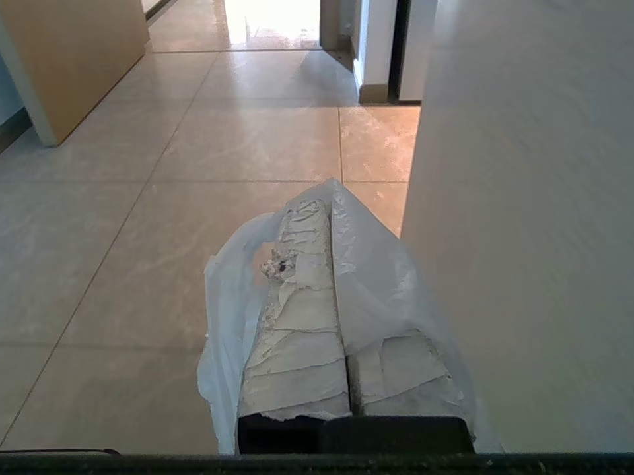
point (404, 129) range from camera: 1.57 meters
point (340, 61) distance from lens: 2.10 meters
lens-to-point (96, 132) distance: 1.56 meters
distance from point (103, 264) to point (96, 132): 0.76 meters
distance from camera to point (350, 143): 1.49 meters
point (350, 143) ↔ point (340, 61) distance: 0.80 meters
depth reading for point (160, 303): 0.94 meters
point (199, 268) observed depth: 1.03 meters
